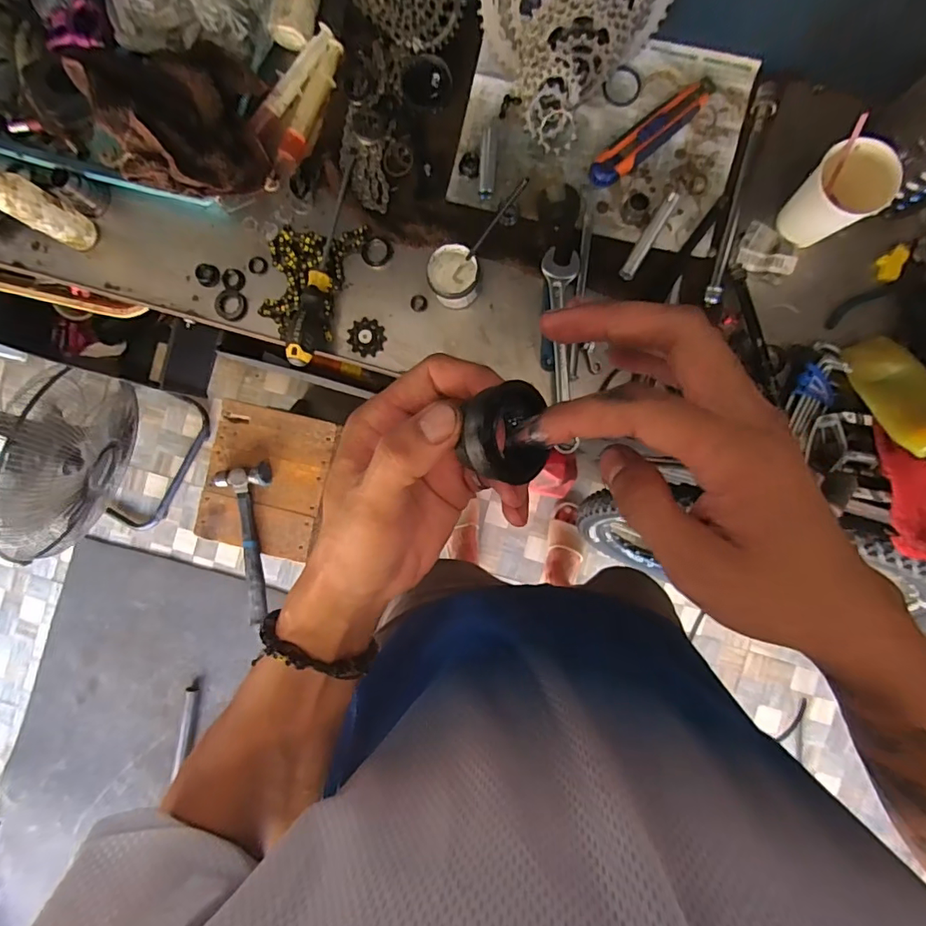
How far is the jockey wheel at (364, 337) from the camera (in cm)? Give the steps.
Opposite edges: (363, 317), (363, 358)
Physical size across the view ≈ 4.6 cm
Size in pixels = 358 - 317 = 41 px
Focal length ≈ 500 px
Depth = focal length × physical size / size in pixels = 500 × 4.6 / 41 = 56.1 cm
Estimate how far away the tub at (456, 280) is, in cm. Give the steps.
Opposite edges: (453, 243), (453, 309)
Physical size across the view ≈ 7.0 cm
Size in pixels = 309 - 243 = 66 px
Depth = focal length × physical size / size in pixels = 500 × 7.0 / 66 = 53.0 cm
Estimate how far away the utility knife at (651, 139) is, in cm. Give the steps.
Opposite edges: (589, 184), (712, 82)
Physical size across the view ≈ 16.9 cm
Size in pixels = √((712 - 589)² + (184 - 82)²) = 160 px
Depth = focal length × physical size / size in pixels = 500 × 16.9 / 160 = 52.8 cm
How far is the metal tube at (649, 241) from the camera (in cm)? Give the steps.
Opposite edges: (676, 191), (622, 279)
Physical size across the view ≈ 11.1 cm
Size in pixels = √((676 - 622)² + (279 - 191)²) = 103 px
Depth = focal length × physical size / size in pixels = 500 × 11.1 / 103 = 53.9 cm
